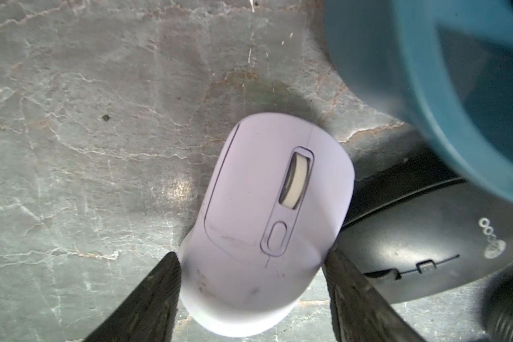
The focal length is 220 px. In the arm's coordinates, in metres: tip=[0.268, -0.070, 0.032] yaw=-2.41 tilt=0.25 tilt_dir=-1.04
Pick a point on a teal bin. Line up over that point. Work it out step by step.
Teal bin: at (472, 61)
Spot straight below the gripper: (254, 267)
Offset right in the image ≈ 0.097 m
Offset up in the image ≈ 0.081 m
Image right, in the arm's axes = (cos(yaw), sin(yaw)) = (cos(-2.41), sin(-2.41)) = (-0.744, -0.668)
Image up, in the arm's axes = (-sin(yaw), cos(yaw)) = (0.668, -0.744)
Move = offset right · image right + offset up · image up = 0.097 · (-0.744, -0.668) + 0.081 · (0.668, -0.744) = (-0.018, -0.125) m
Target = tip + move = (0.268, -0.070) + (-0.018, -0.125) = (0.250, -0.195) m
Length of the move = √((-0.018)² + (-0.125)²) = 0.126 m
Lined up before moving (within 0.02 m)? 0.126 ≥ 0.02, so no
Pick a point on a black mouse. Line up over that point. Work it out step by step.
Black mouse: at (429, 233)
Spot straight below the gripper: (254, 267)
Offset right in the image ≈ 0.071 m
Offset up in the image ≈ 0.017 m
Image right, in the arm's axes = (cos(yaw), sin(yaw)) = (cos(-2.41), sin(-2.41)) = (-0.744, -0.668)
Image up, in the arm's axes = (-sin(yaw), cos(yaw)) = (0.668, -0.744)
Move = offset right · image right + offset up · image up = 0.071 · (-0.744, -0.668) + 0.017 · (0.668, -0.744) = (-0.041, -0.060) m
Target = tip + move = (0.268, -0.070) + (-0.041, -0.060) = (0.227, -0.130) m
Length of the move = √((-0.041)² + (-0.060)²) = 0.073 m
Lined up before moving (within 0.02 m)? 0.073 ≥ 0.02, so no
